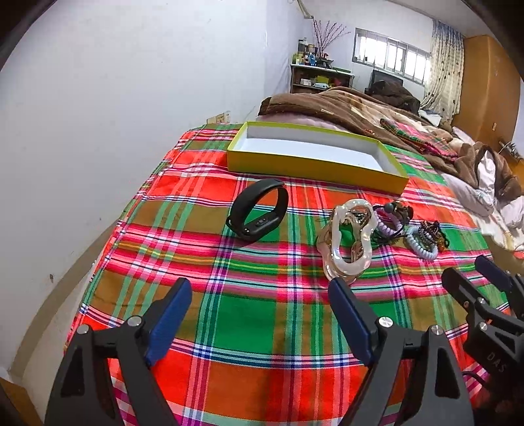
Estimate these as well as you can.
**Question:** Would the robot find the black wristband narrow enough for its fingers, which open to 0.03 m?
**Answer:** nope

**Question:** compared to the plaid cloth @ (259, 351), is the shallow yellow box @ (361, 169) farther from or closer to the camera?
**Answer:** farther

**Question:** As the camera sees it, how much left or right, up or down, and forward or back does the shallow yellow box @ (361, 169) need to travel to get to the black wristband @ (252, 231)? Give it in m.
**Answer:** left 0.146 m, then down 0.083 m, then back 0.053 m

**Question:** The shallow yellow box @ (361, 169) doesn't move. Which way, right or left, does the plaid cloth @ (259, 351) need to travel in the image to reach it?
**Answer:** right

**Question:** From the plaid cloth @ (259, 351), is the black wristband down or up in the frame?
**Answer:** up

